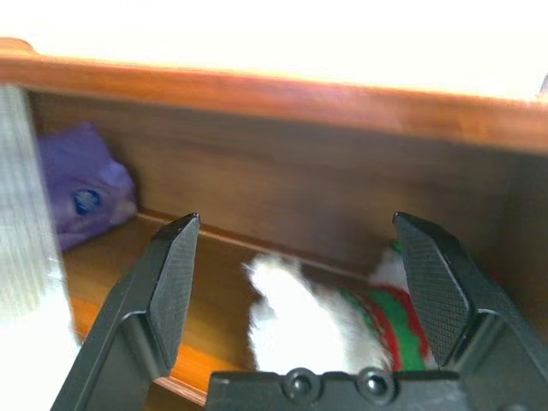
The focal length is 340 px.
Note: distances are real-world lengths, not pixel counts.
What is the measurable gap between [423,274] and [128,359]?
0.076 m

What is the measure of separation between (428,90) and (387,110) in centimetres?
1.1

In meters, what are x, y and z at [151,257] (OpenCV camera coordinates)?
(-0.029, 0.013, 0.083)

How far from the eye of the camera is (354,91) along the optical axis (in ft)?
0.317

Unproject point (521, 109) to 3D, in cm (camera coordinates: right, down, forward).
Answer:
(6.4, -2.4, 8.6)

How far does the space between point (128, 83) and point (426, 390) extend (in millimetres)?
127

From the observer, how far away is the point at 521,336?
6.5 cm

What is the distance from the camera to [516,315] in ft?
0.224

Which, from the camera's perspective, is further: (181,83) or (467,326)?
(181,83)

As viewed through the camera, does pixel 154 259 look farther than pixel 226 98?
No

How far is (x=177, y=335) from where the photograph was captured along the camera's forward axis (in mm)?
85

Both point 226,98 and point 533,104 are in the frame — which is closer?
point 533,104

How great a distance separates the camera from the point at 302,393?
64 mm

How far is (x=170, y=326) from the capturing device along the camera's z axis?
3.18 inches

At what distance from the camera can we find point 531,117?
8.6 centimetres

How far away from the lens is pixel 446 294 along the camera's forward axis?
80mm

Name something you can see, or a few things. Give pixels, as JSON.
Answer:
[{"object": "purple box", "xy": [81, 195]}, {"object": "toy", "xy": [342, 329]}]
